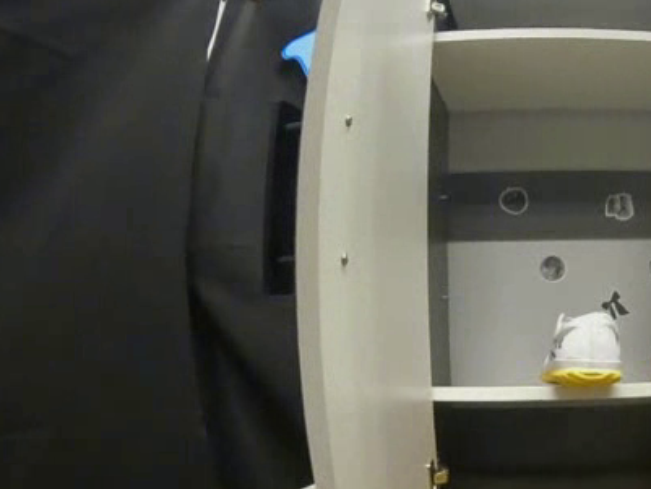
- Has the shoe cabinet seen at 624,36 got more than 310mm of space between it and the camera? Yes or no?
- Yes.
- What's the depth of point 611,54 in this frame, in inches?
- It's roughly 20.1in from the lens.
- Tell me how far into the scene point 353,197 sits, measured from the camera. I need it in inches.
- Somewhere near 13.1in.
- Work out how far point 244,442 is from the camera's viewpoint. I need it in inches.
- Roughly 39.6in.
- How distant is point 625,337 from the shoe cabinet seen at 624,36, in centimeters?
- 48.7cm
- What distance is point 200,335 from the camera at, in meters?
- 1.036m, roughly.
